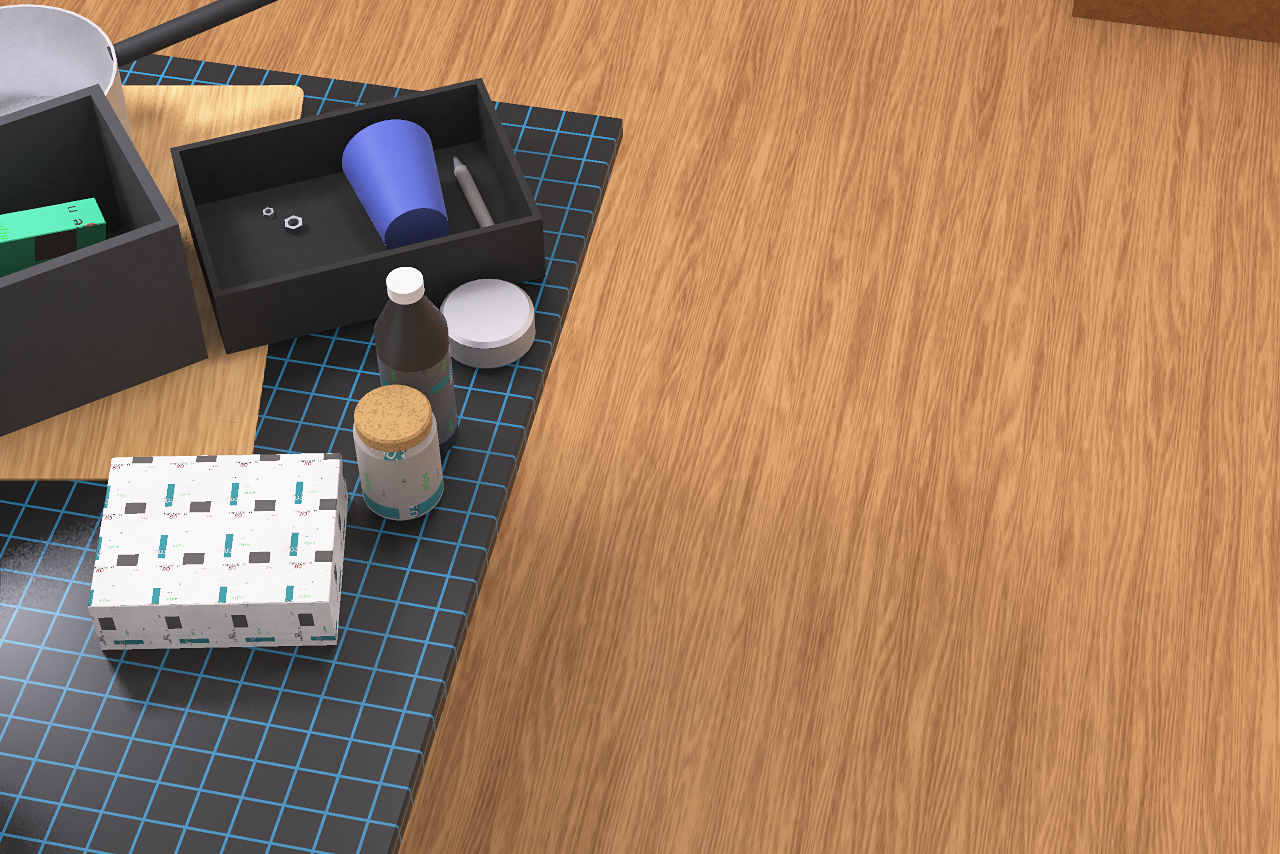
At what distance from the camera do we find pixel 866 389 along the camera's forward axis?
120.79 inches

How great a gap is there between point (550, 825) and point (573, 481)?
49.6 cm

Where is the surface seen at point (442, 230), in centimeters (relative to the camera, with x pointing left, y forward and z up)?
(18.1, 215.8, 18.0)

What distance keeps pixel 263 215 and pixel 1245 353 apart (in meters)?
1.450

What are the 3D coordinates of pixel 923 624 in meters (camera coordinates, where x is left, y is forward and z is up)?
(-0.340, 2.828, -0.237)

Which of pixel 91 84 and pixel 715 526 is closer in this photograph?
pixel 91 84

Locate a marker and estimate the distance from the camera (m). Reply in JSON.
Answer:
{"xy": [472, 194], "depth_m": 2.225}

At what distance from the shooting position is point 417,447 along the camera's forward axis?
193.5 centimetres

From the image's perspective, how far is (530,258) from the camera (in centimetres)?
215.4

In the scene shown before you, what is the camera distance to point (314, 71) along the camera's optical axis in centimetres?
347.5

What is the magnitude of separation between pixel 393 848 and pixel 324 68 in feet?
6.230

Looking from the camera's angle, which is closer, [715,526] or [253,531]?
[253,531]

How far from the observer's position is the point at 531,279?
2.175 m

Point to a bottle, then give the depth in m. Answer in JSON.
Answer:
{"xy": [417, 349], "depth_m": 1.937}

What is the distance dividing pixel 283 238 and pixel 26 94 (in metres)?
0.337

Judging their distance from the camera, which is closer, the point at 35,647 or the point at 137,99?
the point at 35,647

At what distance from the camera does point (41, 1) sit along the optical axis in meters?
3.583

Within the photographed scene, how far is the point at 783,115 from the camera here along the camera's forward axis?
3.405m

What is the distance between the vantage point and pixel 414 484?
6.433 feet
